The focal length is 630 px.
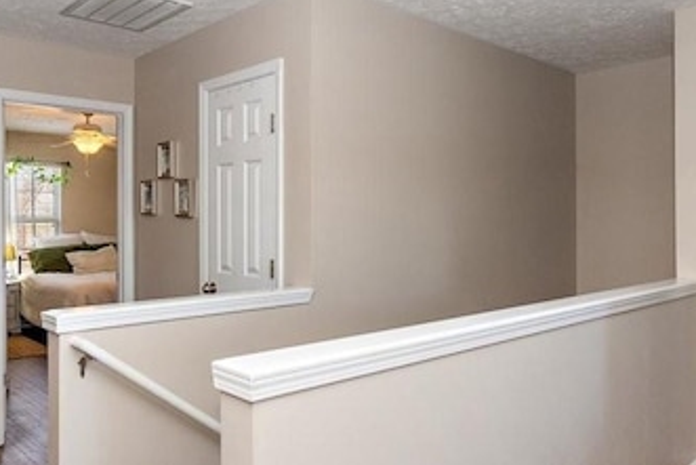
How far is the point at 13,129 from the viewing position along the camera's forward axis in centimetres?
773

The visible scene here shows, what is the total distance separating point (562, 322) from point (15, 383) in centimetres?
431

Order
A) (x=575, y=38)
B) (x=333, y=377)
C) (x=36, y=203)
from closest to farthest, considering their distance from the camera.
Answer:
1. (x=333, y=377)
2. (x=575, y=38)
3. (x=36, y=203)

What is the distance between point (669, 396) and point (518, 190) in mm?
1659

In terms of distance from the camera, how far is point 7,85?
3623 millimetres

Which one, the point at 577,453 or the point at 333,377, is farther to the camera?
the point at 577,453

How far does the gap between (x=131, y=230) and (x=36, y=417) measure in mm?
1392

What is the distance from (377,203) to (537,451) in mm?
1485

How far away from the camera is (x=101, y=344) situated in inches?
86.7

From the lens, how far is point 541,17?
352cm

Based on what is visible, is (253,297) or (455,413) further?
(253,297)

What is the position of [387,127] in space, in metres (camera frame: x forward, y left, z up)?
(3.27, -0.20, 0.55)

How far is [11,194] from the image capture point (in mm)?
8018

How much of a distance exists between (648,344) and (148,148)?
3.06m

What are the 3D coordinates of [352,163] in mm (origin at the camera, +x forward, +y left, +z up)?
(3078, -11, 340)

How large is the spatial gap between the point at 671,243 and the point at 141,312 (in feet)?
12.1

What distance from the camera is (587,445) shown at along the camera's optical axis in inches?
93.8

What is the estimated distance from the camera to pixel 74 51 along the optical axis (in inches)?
153

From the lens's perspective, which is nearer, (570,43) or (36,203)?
(570,43)

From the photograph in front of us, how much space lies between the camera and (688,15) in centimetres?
338

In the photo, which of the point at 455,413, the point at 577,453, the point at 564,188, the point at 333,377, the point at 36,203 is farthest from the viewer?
the point at 36,203

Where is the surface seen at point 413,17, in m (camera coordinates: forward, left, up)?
(3.40, -0.34, 1.16)

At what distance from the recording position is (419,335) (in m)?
1.69
